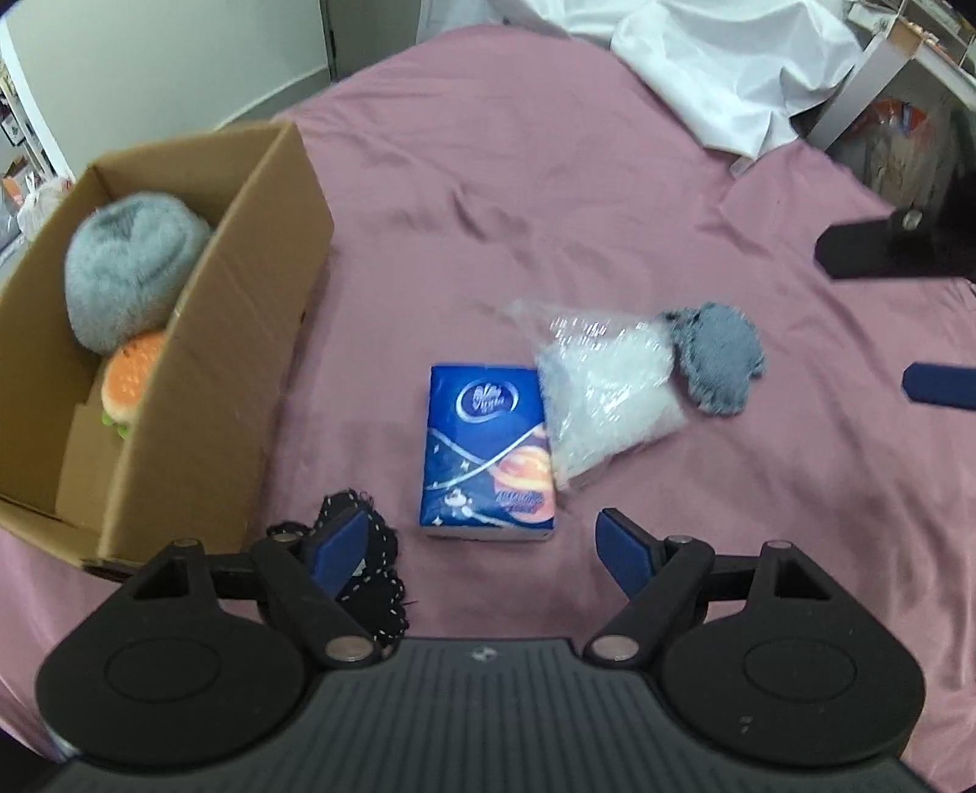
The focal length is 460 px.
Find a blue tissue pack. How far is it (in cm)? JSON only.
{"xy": [488, 449], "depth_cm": 17.5}
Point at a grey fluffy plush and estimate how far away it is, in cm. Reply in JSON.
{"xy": [135, 269], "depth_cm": 16.1}
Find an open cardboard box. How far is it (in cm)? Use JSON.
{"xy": [244, 342], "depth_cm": 15.8}
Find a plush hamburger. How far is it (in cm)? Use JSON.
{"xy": [129, 382], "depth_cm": 17.3}
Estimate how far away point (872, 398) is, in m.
0.205
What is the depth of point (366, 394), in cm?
20.8
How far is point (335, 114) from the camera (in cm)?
31.7
